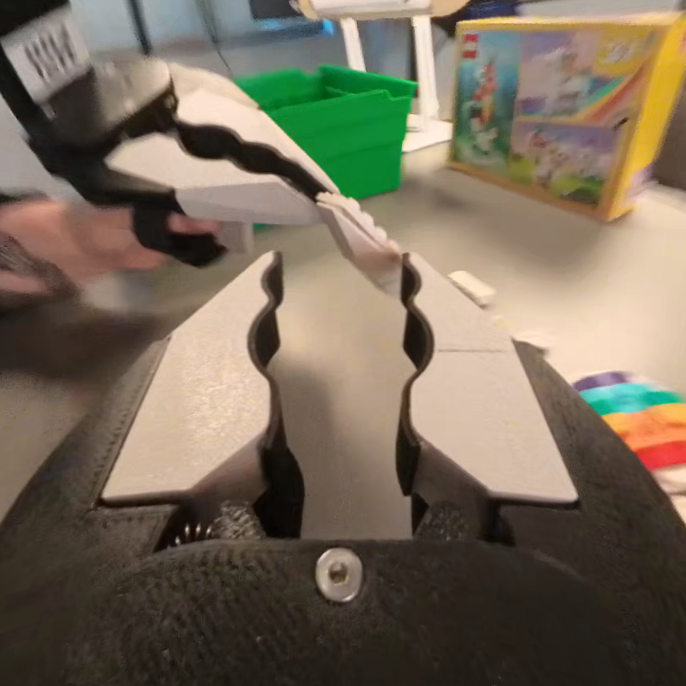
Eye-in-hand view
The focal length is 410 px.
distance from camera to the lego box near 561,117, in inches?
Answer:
About 12.6 inches
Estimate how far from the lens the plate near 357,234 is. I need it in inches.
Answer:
About 5.9 inches
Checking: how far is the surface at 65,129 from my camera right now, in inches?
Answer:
About 6.9 inches
